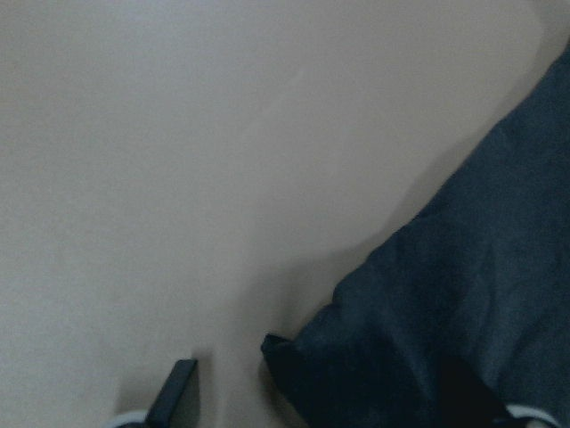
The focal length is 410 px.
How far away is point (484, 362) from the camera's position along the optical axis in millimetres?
191

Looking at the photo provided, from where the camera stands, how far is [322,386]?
179 mm

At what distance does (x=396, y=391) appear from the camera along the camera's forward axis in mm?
182

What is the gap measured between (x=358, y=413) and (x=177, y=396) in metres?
0.084

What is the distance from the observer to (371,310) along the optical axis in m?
0.184

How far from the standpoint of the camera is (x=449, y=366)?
0.509 ft

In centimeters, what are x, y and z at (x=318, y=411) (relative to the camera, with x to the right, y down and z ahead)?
(1.4, 8.3, 17.7)

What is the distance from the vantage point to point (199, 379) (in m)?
0.153

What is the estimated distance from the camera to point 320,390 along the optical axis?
178mm

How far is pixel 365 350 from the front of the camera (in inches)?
7.22

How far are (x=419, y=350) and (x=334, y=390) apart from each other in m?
0.042

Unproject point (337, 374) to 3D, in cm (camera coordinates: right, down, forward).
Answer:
(2.3, 6.9, 18.0)

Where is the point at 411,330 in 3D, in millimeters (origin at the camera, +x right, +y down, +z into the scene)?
(57, 52, 187)

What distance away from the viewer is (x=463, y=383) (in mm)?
144

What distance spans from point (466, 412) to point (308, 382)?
65 millimetres
